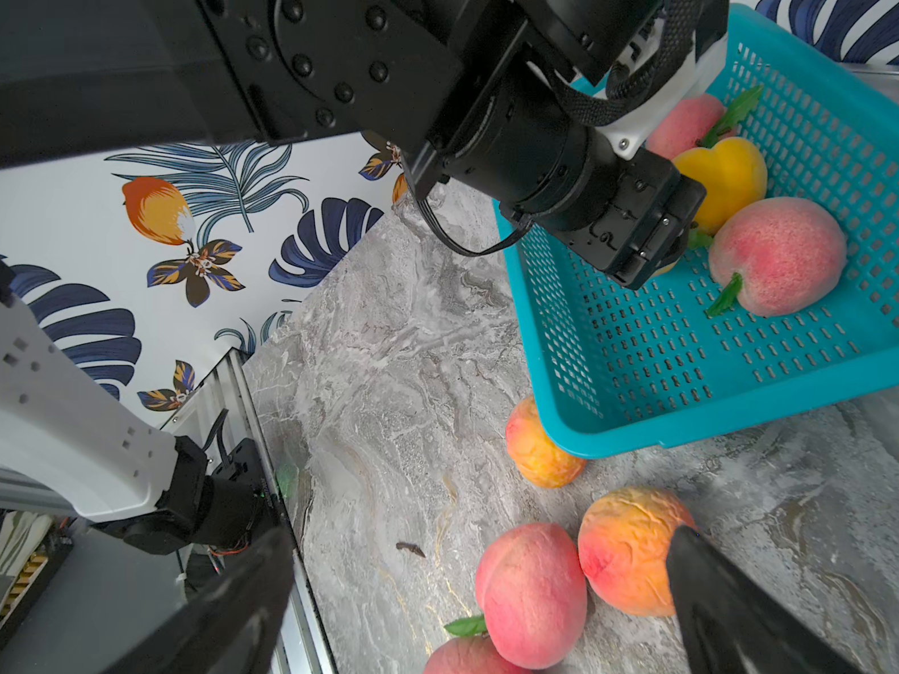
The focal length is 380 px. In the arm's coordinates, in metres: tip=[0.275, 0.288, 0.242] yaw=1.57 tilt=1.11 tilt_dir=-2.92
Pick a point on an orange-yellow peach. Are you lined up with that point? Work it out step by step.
Orange-yellow peach: at (631, 523)
Spot straight below the gripper: (602, 588)
Gap right in the image ≈ 0.024 m
Gap up in the image ≈ 0.030 m
Image right, in the arm's axes = (cos(yaw), sin(yaw)) = (cos(1.57), sin(1.57)) = (0.001, 1.000)
Image up, in the arm's axes = (-sin(yaw), cos(yaw)) = (-1.000, 0.001)
Move = gap right × image right + gap up × image up = 0.024 × (0.001, 1.000) + 0.030 × (-1.000, 0.001) = (-0.030, 0.024) m
New position = tip + move = (0.275, 0.288) + (-0.030, 0.024) = (0.245, 0.312) m
Distance to move = √((-0.030)² + 0.024²) = 0.038 m
Lined up (within 0.02 m)? 0.038 ≥ 0.02, so no
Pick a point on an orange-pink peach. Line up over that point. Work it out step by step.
Orange-pink peach: at (528, 585)
Spot straight below the gripper: (602, 588)
Gap right in the image ≈ -0.040 m
Gap up in the image ≈ 0.001 m
Image right, in the arm's axes = (cos(yaw), sin(yaw)) = (cos(1.57), sin(1.57)) = (0.001, 1.000)
Image up, in the arm's axes = (-sin(yaw), cos(yaw)) = (-1.000, 0.001)
Move = gap right × image right + gap up × image up = -0.040 × (0.001, 1.000) + 0.001 × (-1.000, 0.001) = (-0.001, -0.040) m
New position = tip + move = (0.275, 0.288) + (-0.001, -0.040) = (0.274, 0.248) m
Distance to move = √((-0.001)² + (-0.040)²) = 0.040 m
Lined up to begin with (within 0.02 m)? 0.040 ≥ 0.02, so no
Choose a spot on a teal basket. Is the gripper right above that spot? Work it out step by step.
Teal basket: at (645, 375)
Spot straight below the gripper: (602, 588)
Gap right in the image ≈ 0.053 m
Gap up in the image ≈ 0.148 m
Image right, in the arm's axes = (cos(yaw), sin(yaw)) = (cos(1.57), sin(1.57)) = (0.001, 1.000)
Image up, in the arm's axes = (-sin(yaw), cos(yaw)) = (-1.000, 0.001)
Move = gap right × image right + gap up × image up = 0.053 × (0.001, 1.000) + 0.148 × (-1.000, 0.001) = (-0.148, 0.053) m
New position = tip + move = (0.275, 0.288) + (-0.148, 0.053) = (0.127, 0.341) m
Distance to move = √((-0.148)² + 0.053²) = 0.157 m
Lined up (within 0.02 m)? 0.157 ≥ 0.02, so no
